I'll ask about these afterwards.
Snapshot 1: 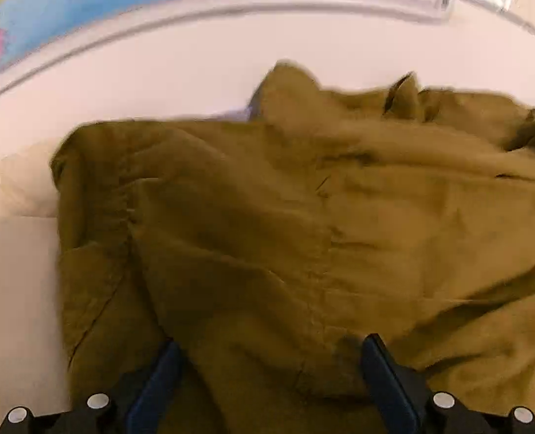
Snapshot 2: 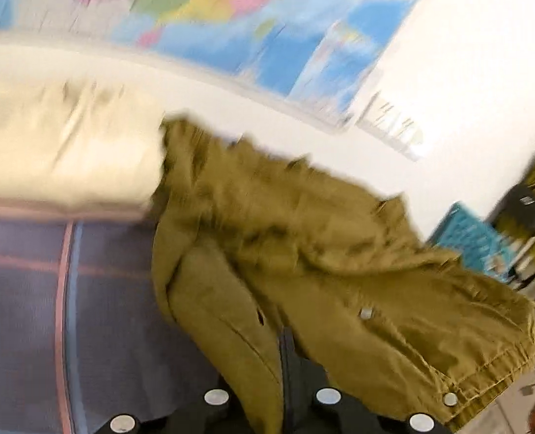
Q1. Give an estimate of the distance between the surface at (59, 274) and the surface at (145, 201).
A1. 4.6 in.

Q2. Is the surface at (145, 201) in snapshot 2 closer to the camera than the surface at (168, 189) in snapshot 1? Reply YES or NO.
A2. NO.

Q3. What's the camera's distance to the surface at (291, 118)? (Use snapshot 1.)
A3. 7.3 in.

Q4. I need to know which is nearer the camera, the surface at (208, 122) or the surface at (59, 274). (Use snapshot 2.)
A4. The surface at (59, 274).

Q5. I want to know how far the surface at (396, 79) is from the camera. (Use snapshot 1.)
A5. 10.7 in.

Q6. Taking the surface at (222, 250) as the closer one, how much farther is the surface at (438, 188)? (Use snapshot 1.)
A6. 1.9 in.

